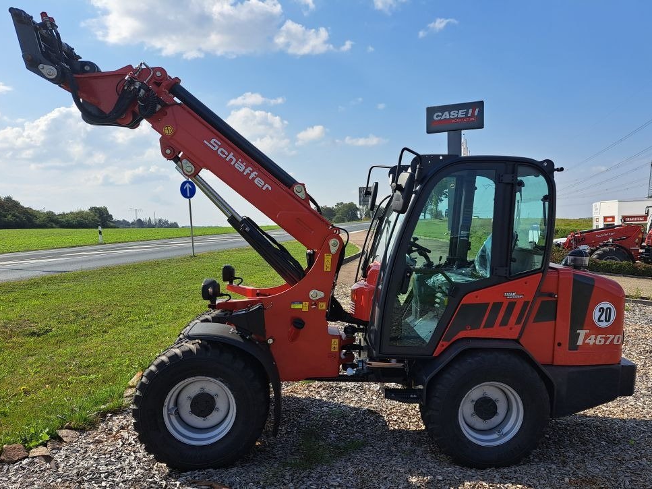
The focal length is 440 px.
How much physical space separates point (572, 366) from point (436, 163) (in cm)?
209

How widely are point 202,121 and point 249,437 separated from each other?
273 cm

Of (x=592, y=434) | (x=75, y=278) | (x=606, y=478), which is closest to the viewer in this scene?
(x=606, y=478)

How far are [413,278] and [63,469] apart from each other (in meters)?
3.13

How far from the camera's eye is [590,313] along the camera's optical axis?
3791 millimetres

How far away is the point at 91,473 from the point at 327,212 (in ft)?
9.65

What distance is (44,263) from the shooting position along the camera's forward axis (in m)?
15.0

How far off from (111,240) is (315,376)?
2758 cm

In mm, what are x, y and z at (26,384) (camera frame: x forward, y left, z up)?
(5102, 3457, -1619)

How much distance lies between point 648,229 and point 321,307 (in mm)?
18389

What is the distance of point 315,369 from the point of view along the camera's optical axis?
12.8ft

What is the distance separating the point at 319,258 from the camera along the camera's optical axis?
393 centimetres

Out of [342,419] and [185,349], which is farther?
[342,419]

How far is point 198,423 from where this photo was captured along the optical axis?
3638 mm

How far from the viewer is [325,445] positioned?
12.7ft

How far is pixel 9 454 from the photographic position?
11.5ft

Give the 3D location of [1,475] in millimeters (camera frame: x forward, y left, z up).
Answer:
(3300, 2428, -1728)

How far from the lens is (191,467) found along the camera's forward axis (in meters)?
3.44

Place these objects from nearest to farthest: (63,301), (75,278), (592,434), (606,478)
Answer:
(606,478) → (592,434) → (63,301) → (75,278)

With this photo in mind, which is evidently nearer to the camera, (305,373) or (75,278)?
(305,373)

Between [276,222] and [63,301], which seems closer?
[276,222]

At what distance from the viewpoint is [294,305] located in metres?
3.87

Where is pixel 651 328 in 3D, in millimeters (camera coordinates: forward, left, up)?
(8024, -5859, -1504)
